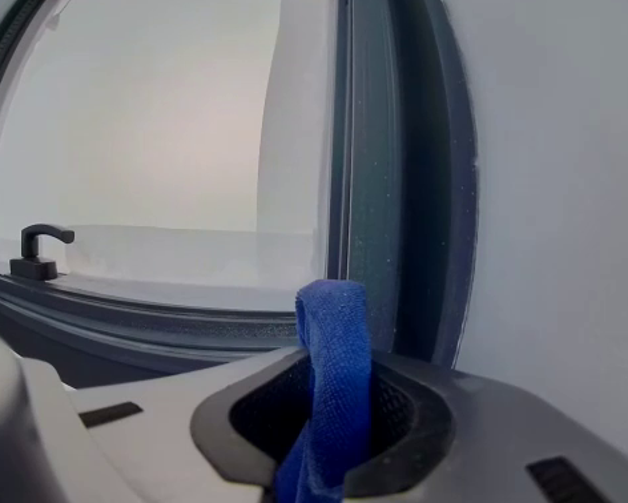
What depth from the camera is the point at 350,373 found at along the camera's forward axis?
74mm

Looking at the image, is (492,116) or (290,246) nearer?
(492,116)

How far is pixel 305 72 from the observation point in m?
0.16

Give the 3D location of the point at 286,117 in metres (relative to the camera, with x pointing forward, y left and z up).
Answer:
(0.164, 0.026, 0.122)

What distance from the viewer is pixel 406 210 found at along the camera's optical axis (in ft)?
0.34

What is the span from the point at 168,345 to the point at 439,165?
0.663ft

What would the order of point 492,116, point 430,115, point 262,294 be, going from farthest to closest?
point 262,294, point 430,115, point 492,116

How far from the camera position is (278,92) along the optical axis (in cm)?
16.1

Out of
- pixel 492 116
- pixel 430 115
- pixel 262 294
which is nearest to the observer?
pixel 492 116

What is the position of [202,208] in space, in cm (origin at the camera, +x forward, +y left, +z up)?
(17.0, 10.2, 3.9)

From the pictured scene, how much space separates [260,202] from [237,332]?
10.8 centimetres

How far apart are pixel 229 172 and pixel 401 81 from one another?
15.2 cm

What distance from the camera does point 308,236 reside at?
0.18 meters

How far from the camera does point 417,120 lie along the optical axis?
94mm

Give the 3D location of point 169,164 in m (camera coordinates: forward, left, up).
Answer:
(0.162, 0.139, 0.083)

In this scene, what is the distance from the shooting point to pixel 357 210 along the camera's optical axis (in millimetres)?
103

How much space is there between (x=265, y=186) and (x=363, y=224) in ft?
0.35

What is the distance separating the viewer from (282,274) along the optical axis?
0.18 m

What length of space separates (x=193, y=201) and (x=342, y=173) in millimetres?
137

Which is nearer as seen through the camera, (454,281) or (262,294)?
(454,281)

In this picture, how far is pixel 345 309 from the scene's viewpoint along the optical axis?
0.09 meters

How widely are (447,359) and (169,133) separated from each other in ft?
0.93

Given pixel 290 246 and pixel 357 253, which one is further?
pixel 290 246
